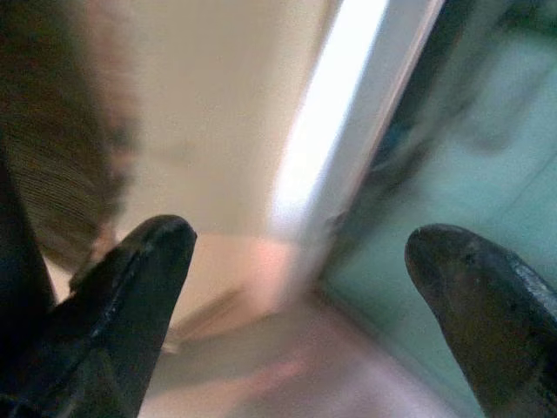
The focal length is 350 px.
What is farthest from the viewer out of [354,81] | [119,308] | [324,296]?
[324,296]

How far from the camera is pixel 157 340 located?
78 mm

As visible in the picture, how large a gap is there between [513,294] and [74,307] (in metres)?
0.080

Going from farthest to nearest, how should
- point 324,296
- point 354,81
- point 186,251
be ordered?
point 324,296
point 354,81
point 186,251

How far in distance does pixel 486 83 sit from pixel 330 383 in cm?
92.4

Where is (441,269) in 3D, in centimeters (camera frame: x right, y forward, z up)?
(4.0, 8.6, -1.6)

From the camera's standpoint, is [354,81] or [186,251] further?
[354,81]

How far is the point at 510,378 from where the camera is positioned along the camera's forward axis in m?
0.067

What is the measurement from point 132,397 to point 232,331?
0.830 m

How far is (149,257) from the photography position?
7.5 centimetres

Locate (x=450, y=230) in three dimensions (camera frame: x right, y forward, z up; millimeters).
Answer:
(42, 86, -6)

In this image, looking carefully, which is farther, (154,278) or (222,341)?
(222,341)

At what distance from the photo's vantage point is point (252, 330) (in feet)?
2.808

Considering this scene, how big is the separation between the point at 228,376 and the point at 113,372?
0.832 m

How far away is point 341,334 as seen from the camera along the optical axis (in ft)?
2.958

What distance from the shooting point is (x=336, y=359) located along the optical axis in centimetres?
86.6

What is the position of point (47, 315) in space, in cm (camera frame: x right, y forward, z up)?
(-4.2, 6.2, -2.0)

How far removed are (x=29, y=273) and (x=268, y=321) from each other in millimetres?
860

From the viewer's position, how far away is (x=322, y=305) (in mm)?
940

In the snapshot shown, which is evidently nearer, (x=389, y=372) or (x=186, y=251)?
(x=186, y=251)

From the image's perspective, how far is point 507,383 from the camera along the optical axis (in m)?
0.068

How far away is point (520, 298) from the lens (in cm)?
6.3
